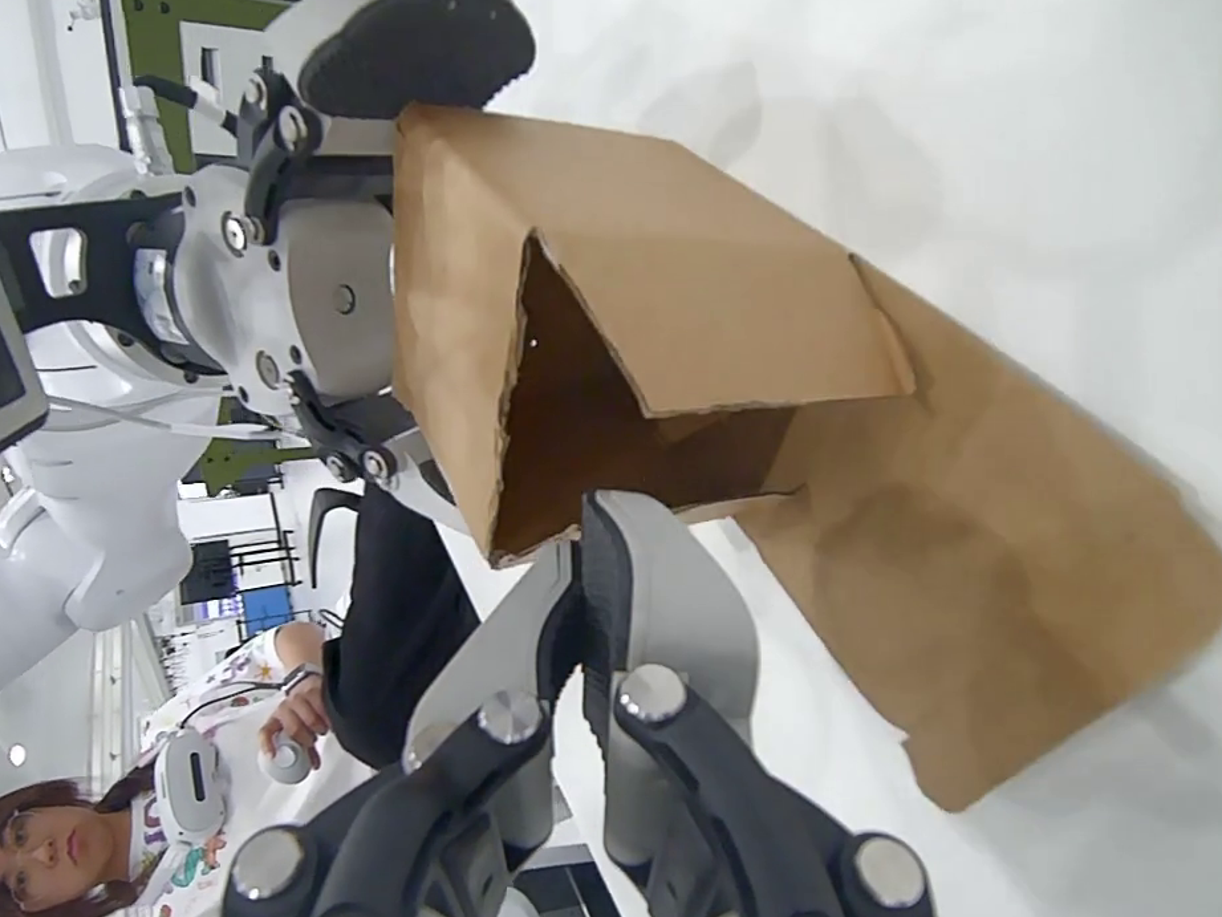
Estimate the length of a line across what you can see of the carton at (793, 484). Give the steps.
Real size ≈ 19.1 cm
Edge pixels: (396, 234), (1131, 696)
Size in the image = √((1131 - 396)² + (696 - 234)²) = 868 px
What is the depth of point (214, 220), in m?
0.175
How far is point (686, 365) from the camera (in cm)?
10.9
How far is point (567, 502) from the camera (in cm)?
16.6
